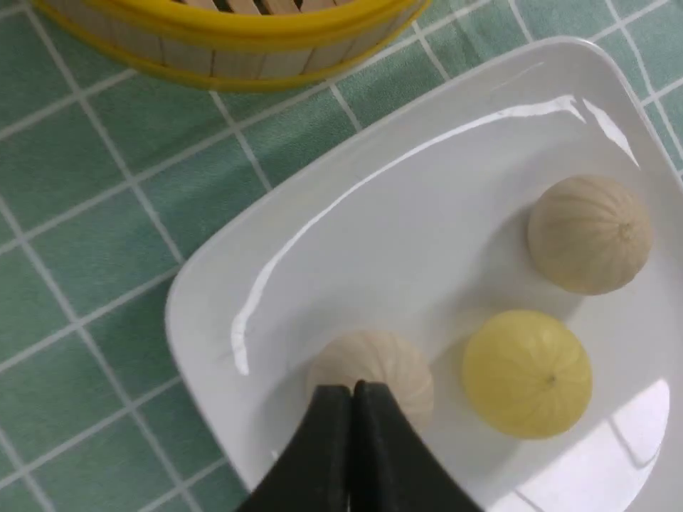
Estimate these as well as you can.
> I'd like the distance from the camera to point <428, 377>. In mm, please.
247 millimetres.
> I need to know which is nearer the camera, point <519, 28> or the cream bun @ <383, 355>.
The cream bun @ <383, 355>.
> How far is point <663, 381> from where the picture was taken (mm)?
309 millimetres.
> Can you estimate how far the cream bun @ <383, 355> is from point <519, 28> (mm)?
174 millimetres.
